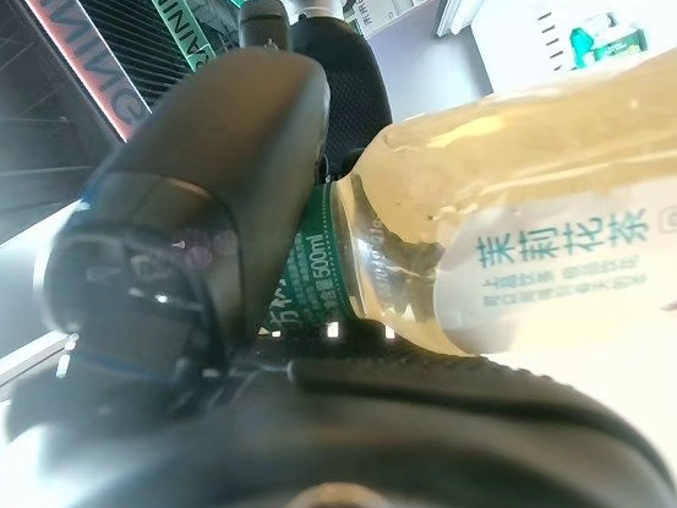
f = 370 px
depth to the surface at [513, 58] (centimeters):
92.6
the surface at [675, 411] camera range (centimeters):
31.8
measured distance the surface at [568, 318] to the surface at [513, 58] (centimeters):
105.4
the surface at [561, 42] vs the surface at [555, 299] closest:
surface at [555, 299]
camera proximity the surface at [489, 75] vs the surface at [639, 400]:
surface at [639, 400]
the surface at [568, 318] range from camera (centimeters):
7.2
